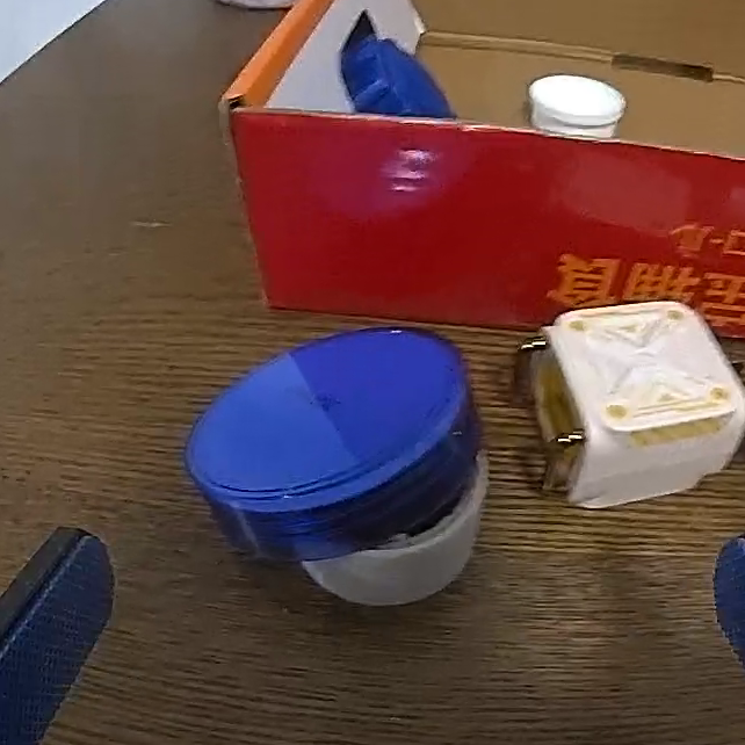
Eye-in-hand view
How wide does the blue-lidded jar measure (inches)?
2.3 inches

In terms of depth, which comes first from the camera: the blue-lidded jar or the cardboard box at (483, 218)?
the blue-lidded jar

